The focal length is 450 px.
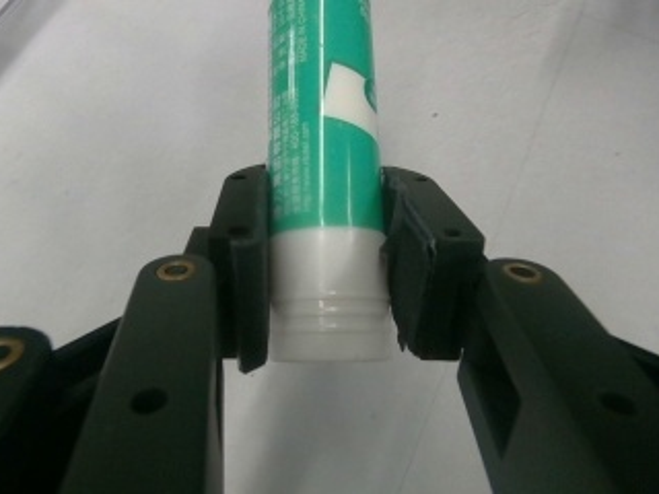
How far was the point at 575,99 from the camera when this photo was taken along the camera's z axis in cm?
19.9

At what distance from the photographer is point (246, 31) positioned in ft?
0.644

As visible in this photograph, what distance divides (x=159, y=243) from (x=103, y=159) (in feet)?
0.143

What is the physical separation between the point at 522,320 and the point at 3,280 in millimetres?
168

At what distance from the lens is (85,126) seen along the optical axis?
0.174 metres

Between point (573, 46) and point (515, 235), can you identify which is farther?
point (573, 46)

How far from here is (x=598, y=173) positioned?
0.187 m

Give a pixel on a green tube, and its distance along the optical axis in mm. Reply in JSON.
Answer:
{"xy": [320, 124], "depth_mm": 83}

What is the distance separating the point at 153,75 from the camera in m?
0.185

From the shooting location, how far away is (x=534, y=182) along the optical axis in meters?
0.183

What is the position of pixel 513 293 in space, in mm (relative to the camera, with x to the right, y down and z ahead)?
(26, 7, 66)

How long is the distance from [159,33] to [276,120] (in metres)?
0.142

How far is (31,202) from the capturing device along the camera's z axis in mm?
161

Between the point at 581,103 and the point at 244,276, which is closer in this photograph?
the point at 244,276

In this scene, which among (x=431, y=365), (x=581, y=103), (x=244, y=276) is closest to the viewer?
(x=244, y=276)

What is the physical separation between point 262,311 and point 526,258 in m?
0.130

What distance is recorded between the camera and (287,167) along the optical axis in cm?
8.3

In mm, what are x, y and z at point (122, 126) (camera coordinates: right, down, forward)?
(-84, -49, 175)
